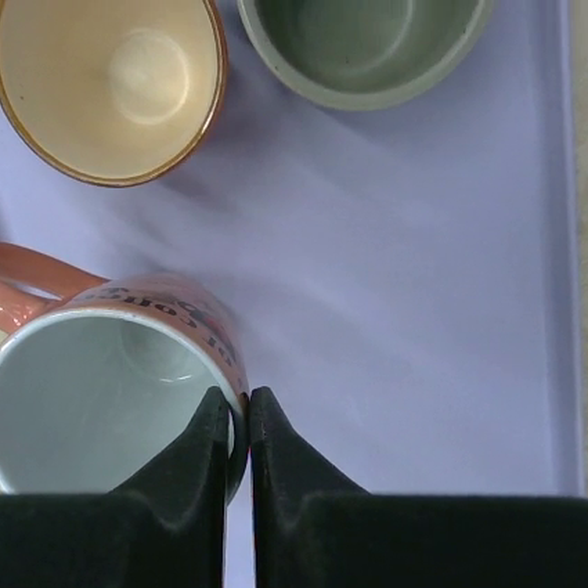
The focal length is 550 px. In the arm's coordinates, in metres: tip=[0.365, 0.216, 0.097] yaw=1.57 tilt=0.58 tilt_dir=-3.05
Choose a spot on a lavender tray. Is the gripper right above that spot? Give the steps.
Lavender tray: at (388, 252)
Spot straight below the gripper: (253, 317)
Gap right in the picture ≈ 0.052 m
Gap up in the picture ≈ 0.027 m
Picture right, in the arm's axes = (cos(yaw), sin(yaw)) = (cos(1.57), sin(1.57)) = (0.001, 1.000)
Picture up, in the arm's axes = (-sin(yaw), cos(yaw)) = (-1.000, 0.001)
Move = gap right · picture right + gap up · picture up = 0.052 · (0.001, 1.000) + 0.027 · (-1.000, 0.001) = (-0.027, 0.052) m
New position = tip + move = (0.365, 0.216) + (-0.027, 0.052) = (0.338, 0.268) m
Distance to move = √((-0.027)² + 0.052²) = 0.059 m
Lined up (within 0.02 m)? 0.059 ≥ 0.02, so no
